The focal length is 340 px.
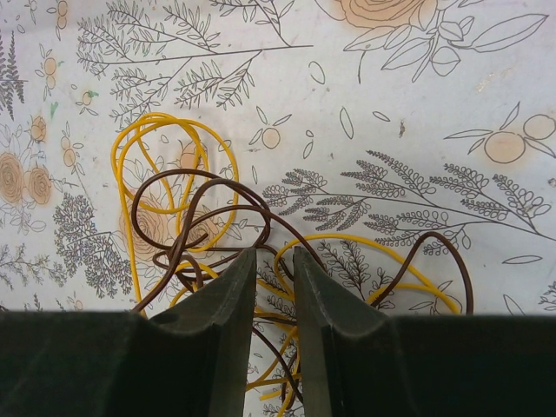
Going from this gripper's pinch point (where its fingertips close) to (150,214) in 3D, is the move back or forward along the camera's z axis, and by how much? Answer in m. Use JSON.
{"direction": "forward", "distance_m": 0.045}

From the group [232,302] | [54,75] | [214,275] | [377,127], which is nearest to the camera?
[232,302]

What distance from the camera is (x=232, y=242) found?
0.557 ft

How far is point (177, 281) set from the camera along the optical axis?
19.0 cm

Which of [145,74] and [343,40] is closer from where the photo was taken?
[343,40]

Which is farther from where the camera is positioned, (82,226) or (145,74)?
(82,226)

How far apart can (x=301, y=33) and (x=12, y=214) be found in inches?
10.30

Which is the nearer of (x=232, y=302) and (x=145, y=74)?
(x=232, y=302)

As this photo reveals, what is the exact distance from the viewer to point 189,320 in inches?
2.85

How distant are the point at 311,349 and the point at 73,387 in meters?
0.064

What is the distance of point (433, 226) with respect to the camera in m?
0.126

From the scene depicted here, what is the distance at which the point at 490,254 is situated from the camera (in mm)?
119

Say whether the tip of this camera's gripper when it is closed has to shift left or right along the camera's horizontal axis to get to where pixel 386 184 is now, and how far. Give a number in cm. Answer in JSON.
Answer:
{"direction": "right", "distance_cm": 4.3}

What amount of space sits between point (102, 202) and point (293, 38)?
0.152 metres

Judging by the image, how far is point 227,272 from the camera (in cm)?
11.1

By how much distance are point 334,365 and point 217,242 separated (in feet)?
0.416

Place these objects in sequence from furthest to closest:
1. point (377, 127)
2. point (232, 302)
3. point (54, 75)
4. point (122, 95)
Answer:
point (54, 75) → point (122, 95) → point (377, 127) → point (232, 302)

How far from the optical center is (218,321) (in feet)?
0.237

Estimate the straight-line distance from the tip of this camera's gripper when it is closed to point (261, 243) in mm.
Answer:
15

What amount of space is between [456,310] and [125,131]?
0.181m

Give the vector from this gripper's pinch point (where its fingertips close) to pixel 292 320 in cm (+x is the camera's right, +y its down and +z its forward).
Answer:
(0.8, 3.1, 1.1)

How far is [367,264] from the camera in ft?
0.458

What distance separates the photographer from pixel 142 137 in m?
0.190

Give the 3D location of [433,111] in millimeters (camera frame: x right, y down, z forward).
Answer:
(56, -36, 122)

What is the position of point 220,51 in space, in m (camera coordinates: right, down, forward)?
(-0.027, -0.076, 0.160)

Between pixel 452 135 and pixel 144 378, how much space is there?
0.121 m

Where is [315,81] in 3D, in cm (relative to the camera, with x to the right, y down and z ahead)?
(1.5, -5.4, 14.1)
